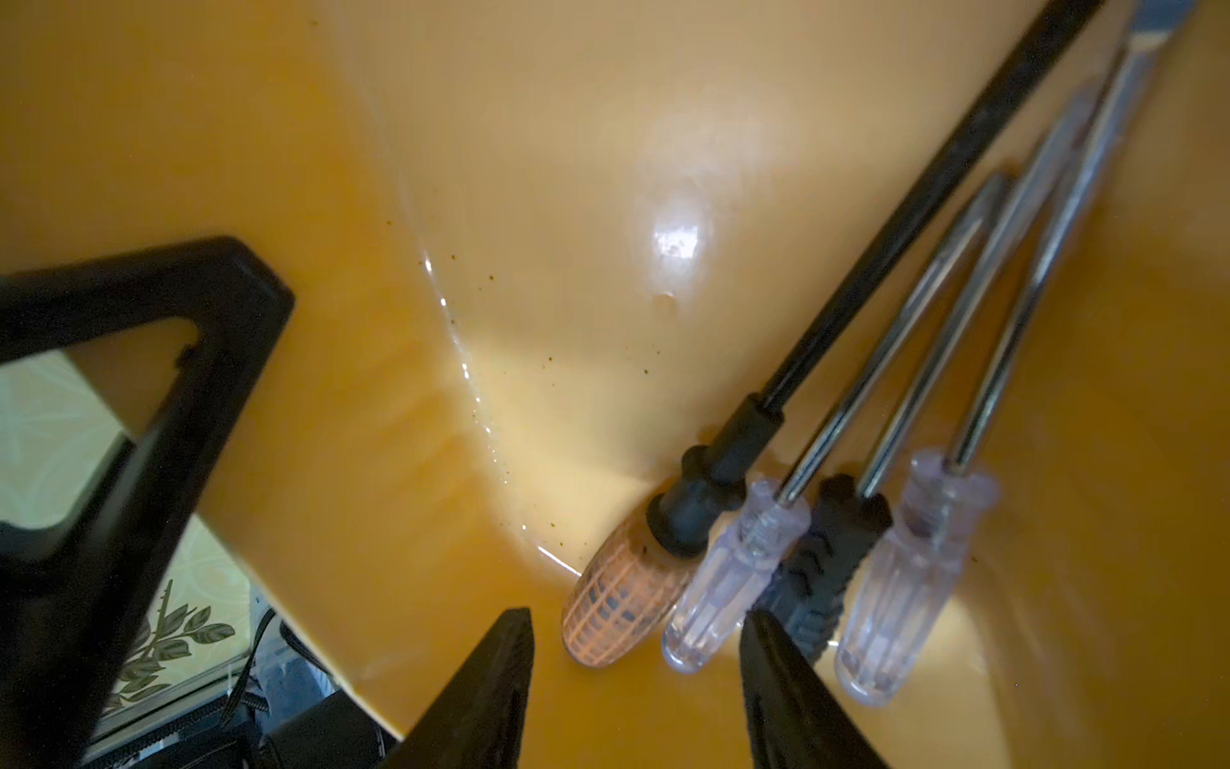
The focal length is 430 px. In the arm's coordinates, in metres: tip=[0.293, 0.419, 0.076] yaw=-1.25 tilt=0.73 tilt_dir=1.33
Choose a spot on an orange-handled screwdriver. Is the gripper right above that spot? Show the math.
Orange-handled screwdriver: pixel (619, 600)
Spot straight below the gripper: (674, 592)
Gap right in the picture ≈ -0.014 m
Gap up in the picture ≈ -0.004 m
Picture right, in the arm's axes = (cos(yaw), sin(yaw)) = (cos(-1.25), sin(-1.25)) = (0.315, -0.949)
Picture up, in the arm's axes = (-sin(yaw), cos(yaw)) = (0.949, 0.315)
Move = gap right * picture right + gap up * picture up = -0.014 * (0.315, -0.949) + (-0.004) * (0.949, 0.315) = (-0.008, 0.012) m
Target = tip + move = (0.293, 0.419) + (-0.008, 0.012) = (0.285, 0.431) m
Distance to move = sqrt((-0.008)^2 + 0.012^2) = 0.014 m
Lined up (within 0.02 m)? 0.014 < 0.02, so yes
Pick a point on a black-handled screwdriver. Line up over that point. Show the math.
Black-handled screwdriver: pixel (824, 552)
Spot straight below the gripper: (674, 592)
Gap right in the picture ≈ 0.031 m
Gap up in the picture ≈ 0.015 m
Picture right, in the arm's axes = (cos(yaw), sin(yaw)) = (cos(-1.25), sin(-1.25)) = (0.315, -0.949)
Picture up, in the arm's axes = (-sin(yaw), cos(yaw)) = (0.949, 0.315)
Move = gap right * picture right + gap up * picture up = 0.031 * (0.315, -0.949) + 0.015 * (0.949, 0.315) = (0.024, -0.025) m
Target = tip + move = (0.293, 0.419) + (0.024, -0.025) = (0.317, 0.394) m
Distance to move = sqrt(0.024^2 + (-0.025)^2) = 0.035 m
Lined up already (within 0.02 m)? 0.035 >= 0.02, so no
